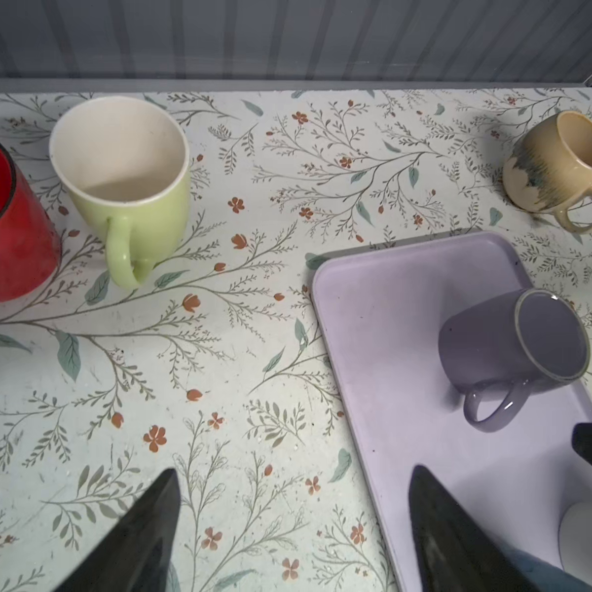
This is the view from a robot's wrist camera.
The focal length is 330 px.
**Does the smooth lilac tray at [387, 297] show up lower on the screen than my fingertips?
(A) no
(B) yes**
(A) no

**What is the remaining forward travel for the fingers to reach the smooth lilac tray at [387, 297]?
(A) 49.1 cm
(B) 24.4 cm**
(B) 24.4 cm

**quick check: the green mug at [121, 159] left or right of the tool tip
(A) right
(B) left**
(B) left

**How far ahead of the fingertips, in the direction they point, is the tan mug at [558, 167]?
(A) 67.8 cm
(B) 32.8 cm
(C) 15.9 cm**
(B) 32.8 cm

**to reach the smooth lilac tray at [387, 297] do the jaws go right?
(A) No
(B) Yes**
(B) Yes

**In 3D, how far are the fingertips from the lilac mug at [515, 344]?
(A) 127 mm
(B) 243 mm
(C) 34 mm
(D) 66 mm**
(B) 243 mm

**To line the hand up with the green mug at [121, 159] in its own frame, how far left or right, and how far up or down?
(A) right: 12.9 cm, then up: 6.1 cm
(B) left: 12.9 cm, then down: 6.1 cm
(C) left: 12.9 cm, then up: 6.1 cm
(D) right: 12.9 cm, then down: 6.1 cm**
(C) left: 12.9 cm, then up: 6.1 cm

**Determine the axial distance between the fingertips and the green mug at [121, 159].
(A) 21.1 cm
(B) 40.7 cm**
(A) 21.1 cm

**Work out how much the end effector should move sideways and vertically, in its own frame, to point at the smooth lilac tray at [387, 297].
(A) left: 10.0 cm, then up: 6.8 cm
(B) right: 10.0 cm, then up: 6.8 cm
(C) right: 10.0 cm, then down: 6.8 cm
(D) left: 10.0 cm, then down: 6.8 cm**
(C) right: 10.0 cm, then down: 6.8 cm

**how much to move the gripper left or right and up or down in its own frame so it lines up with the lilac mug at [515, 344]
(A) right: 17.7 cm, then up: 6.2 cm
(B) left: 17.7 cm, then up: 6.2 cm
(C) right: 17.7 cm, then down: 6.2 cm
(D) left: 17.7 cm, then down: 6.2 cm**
(C) right: 17.7 cm, then down: 6.2 cm

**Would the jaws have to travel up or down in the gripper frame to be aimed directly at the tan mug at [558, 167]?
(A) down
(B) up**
(B) up

